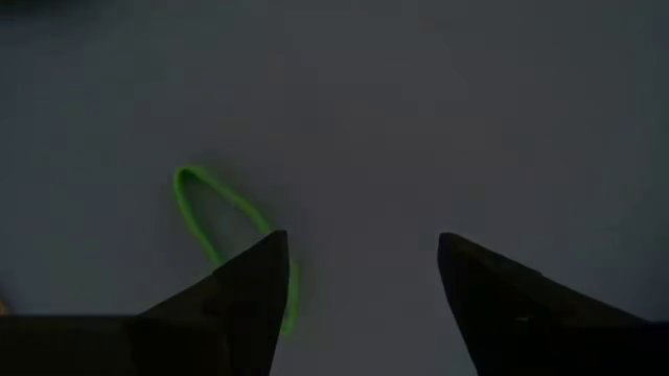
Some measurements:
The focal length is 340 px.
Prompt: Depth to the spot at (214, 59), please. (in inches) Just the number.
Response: 5.5

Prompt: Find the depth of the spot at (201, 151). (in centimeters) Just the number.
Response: 14.3

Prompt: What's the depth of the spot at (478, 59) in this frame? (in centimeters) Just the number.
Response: 14.4

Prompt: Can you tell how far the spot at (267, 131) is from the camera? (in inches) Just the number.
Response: 5.7

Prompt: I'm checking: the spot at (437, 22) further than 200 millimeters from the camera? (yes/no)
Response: No

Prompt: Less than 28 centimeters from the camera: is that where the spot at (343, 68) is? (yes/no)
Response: Yes

